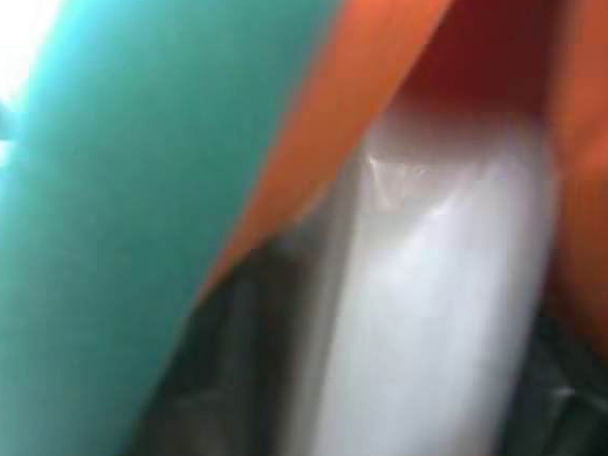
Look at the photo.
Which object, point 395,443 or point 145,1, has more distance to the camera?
point 395,443
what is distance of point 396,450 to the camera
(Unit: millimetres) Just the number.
61
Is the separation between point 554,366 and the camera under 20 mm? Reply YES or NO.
NO
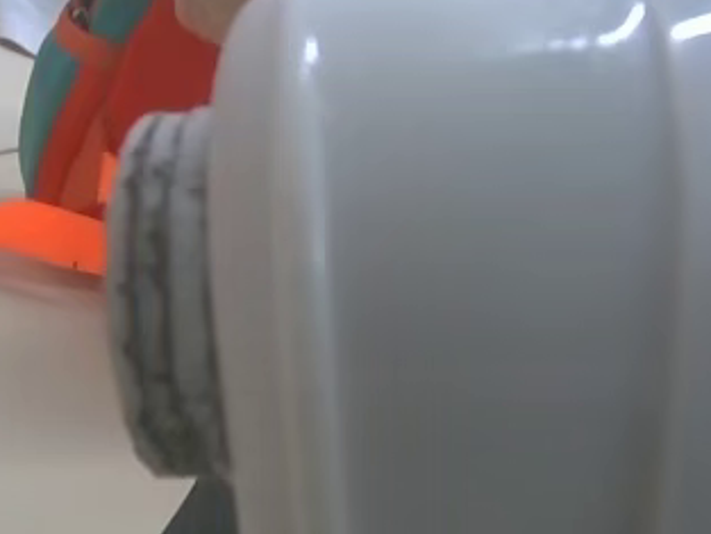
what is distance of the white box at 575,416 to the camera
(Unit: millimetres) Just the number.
51
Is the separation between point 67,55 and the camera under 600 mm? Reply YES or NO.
YES
